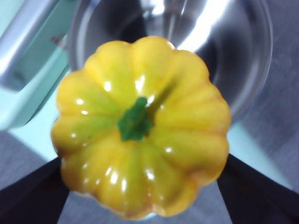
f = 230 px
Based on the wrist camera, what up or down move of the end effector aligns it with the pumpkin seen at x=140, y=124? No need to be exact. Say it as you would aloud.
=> up by thirty-one millimetres
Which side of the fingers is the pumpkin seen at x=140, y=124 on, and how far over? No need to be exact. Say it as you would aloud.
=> left by two millimetres
